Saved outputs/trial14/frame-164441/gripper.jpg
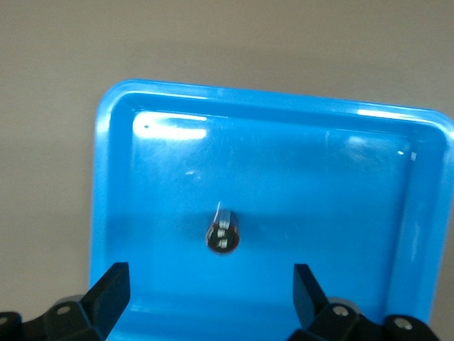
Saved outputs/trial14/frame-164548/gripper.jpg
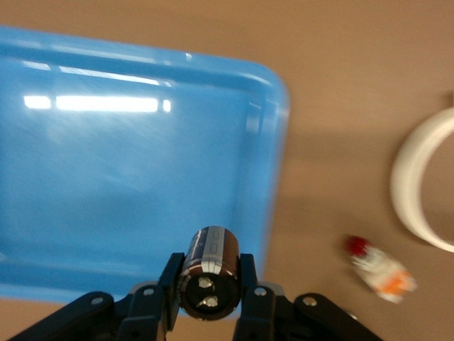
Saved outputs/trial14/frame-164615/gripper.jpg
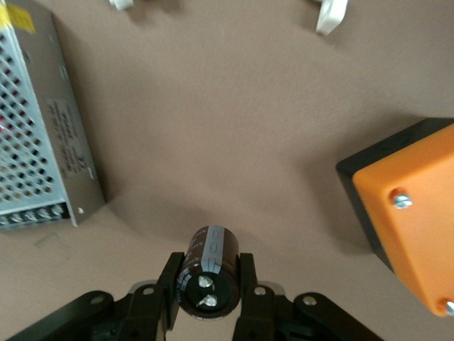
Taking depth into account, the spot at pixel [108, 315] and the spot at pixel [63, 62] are 5.9 inches apart.
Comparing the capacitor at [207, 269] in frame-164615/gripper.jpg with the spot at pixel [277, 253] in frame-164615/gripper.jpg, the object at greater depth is the spot at pixel [277, 253] in frame-164615/gripper.jpg.
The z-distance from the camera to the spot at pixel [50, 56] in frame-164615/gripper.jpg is 6.4 inches.
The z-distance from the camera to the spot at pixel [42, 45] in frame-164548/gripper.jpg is 9.8 inches.
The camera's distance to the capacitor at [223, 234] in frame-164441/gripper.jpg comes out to 9.8 inches.
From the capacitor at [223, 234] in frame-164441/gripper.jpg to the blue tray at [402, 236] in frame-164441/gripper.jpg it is 7.5 inches.
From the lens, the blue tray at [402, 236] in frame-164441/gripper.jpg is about 11.4 inches away.
